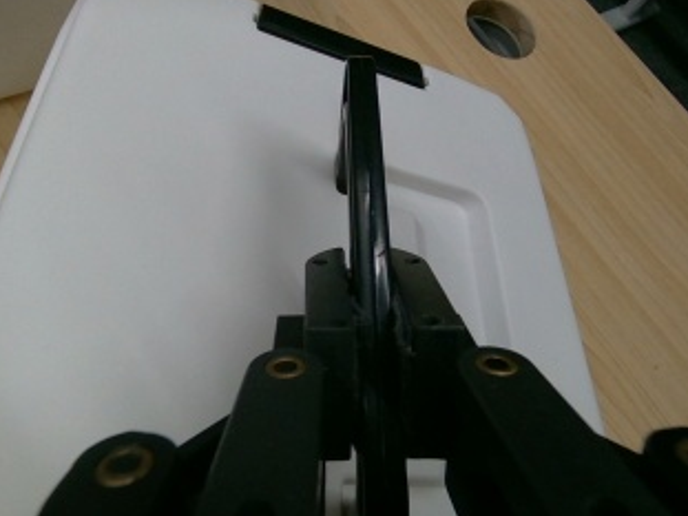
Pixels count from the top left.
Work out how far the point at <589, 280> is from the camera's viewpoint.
It's roughly 0.258 m from the lens.
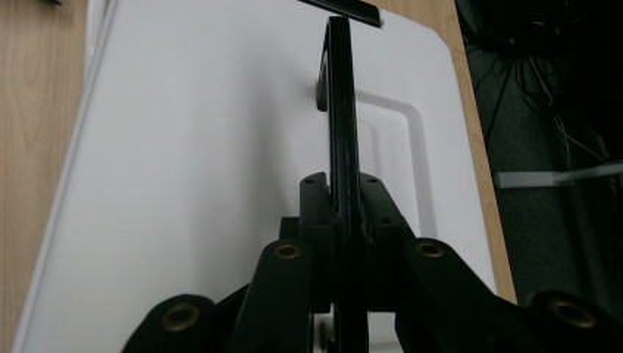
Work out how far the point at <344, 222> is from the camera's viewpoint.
It's roughly 0.088 m from the lens.
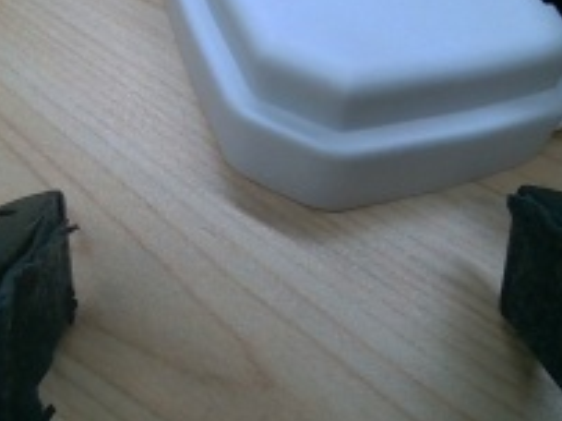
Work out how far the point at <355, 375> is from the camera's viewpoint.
It's roughly 0.105 m from the lens.
